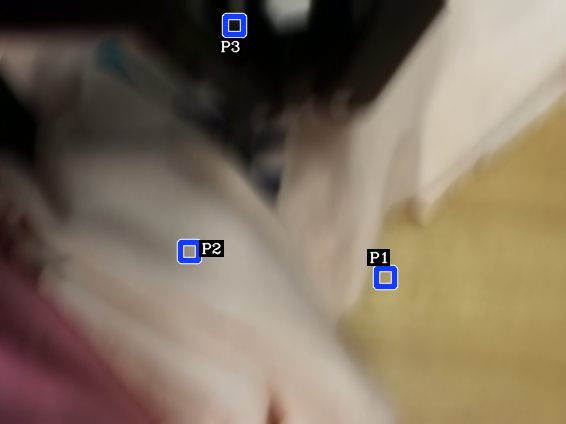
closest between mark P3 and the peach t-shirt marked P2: mark P3
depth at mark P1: 7.0 inches
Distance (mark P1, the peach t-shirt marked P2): 3.0 inches
